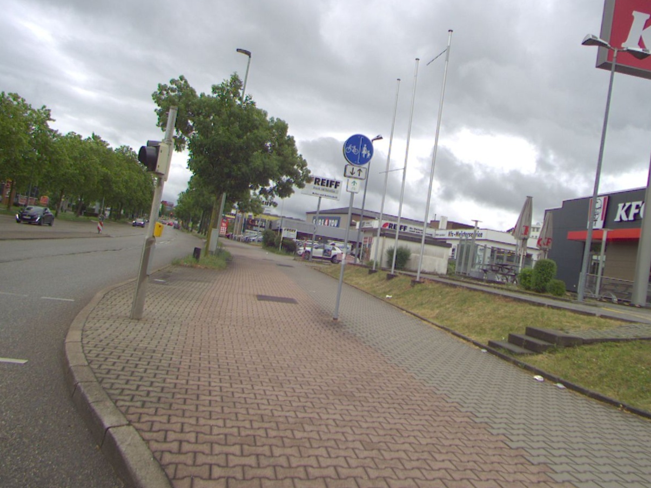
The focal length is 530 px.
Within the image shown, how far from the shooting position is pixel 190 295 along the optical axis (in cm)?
1107

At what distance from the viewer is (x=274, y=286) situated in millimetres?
16539

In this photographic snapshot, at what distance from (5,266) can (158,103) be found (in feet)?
62.0

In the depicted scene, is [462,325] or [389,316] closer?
[462,325]

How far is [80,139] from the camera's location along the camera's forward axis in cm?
7116

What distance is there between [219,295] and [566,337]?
723cm

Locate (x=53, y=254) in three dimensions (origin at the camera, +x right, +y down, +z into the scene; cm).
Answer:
(-897, 33, 1801)

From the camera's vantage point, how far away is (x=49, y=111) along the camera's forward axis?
58.1m

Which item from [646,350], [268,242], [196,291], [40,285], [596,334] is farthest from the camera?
[268,242]

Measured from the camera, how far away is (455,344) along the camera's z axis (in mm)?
9134

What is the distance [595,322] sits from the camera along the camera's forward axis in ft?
31.4

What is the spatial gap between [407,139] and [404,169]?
3.75ft

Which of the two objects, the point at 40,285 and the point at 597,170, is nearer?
the point at 40,285

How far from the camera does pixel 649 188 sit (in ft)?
84.7

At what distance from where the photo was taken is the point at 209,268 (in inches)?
770

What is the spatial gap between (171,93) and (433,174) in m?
18.3

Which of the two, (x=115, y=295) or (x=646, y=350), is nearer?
(x=646, y=350)

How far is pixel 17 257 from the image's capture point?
15139 mm

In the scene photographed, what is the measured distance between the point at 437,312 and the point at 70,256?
12.6 meters

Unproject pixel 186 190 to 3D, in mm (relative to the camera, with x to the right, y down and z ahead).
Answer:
(-13758, -5148, 53553)

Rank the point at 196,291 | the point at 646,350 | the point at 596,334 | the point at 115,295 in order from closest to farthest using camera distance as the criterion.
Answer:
the point at 646,350 < the point at 596,334 < the point at 115,295 < the point at 196,291

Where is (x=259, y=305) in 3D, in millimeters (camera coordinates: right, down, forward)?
(-1357, 1217, 11037)

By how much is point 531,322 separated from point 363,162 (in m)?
4.29
